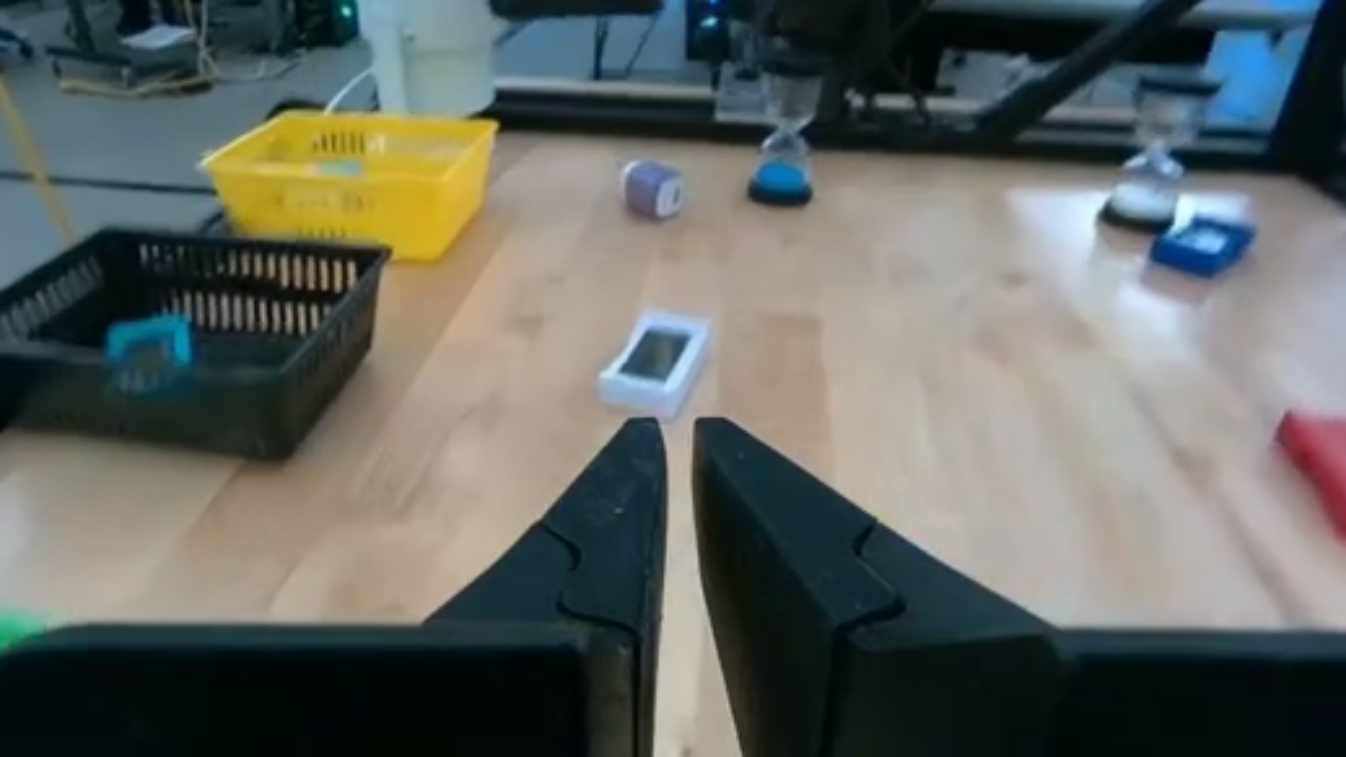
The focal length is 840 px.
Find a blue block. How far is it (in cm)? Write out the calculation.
Location: (1199, 250)
Endpoints: (1158, 237), (1242, 253)
Span in the image = √((1242 - 1158)² + (253 - 237)²) = 86 px
Physical span ≈ 4.8 cm
Depth = focal length · physical span / span in the image = 840 · 4.8 / 86 = 46.9 cm
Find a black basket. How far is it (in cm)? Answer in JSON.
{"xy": [271, 299], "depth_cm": 40.8}
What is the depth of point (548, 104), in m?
0.730
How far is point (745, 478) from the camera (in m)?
0.085
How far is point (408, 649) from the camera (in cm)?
3.5
